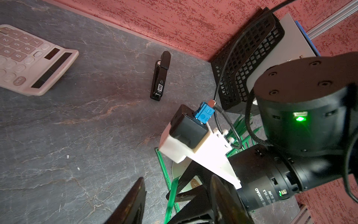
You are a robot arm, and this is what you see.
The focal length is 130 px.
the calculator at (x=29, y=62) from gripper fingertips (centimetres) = 34.3
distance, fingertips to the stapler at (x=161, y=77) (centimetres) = 31.9
